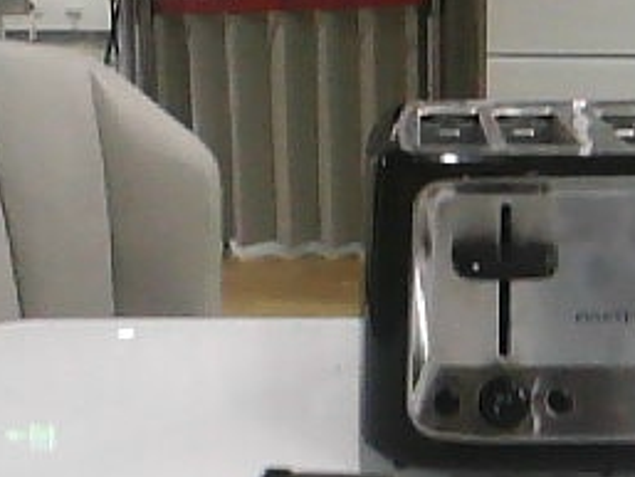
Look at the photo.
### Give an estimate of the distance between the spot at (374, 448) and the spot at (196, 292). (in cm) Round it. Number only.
100

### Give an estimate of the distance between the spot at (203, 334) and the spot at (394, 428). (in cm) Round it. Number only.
29

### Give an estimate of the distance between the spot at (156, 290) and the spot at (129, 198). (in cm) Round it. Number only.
13

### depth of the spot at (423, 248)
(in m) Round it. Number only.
0.62

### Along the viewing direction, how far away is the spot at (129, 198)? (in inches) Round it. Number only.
64

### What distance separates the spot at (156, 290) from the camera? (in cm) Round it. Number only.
164

